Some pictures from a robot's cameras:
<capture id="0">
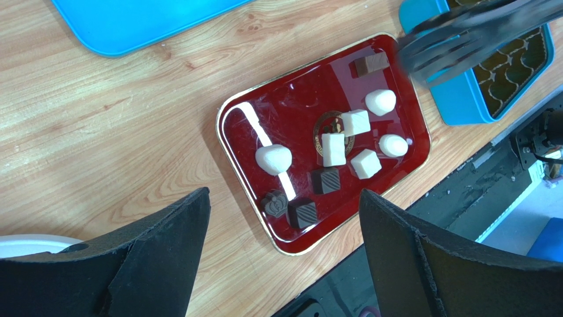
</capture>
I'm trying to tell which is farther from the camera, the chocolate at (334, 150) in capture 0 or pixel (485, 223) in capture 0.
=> pixel (485, 223) in capture 0
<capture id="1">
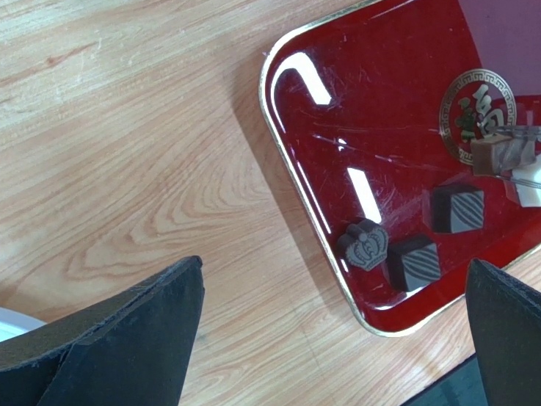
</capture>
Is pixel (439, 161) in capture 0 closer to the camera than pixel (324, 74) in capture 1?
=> no
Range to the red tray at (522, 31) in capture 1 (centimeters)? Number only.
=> 26.3
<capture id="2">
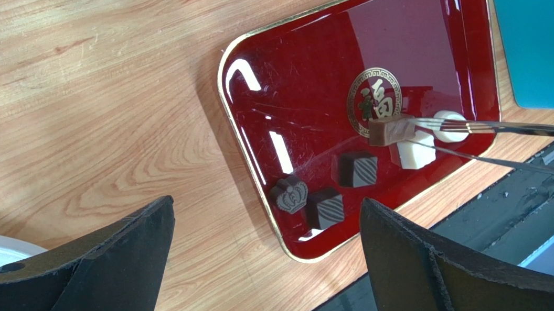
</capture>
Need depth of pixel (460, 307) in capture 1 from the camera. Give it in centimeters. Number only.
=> 28.5
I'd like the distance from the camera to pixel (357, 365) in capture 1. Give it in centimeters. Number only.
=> 27.2
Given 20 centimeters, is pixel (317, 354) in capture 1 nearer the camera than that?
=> no
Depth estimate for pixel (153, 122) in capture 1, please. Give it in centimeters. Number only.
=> 22.5
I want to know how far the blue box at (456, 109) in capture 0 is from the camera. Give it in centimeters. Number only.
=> 36.7
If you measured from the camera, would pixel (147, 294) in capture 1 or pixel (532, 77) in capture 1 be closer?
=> pixel (147, 294) in capture 1
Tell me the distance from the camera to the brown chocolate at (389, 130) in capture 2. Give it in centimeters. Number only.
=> 26.8
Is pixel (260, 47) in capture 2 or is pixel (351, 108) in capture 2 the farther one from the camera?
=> pixel (351, 108) in capture 2
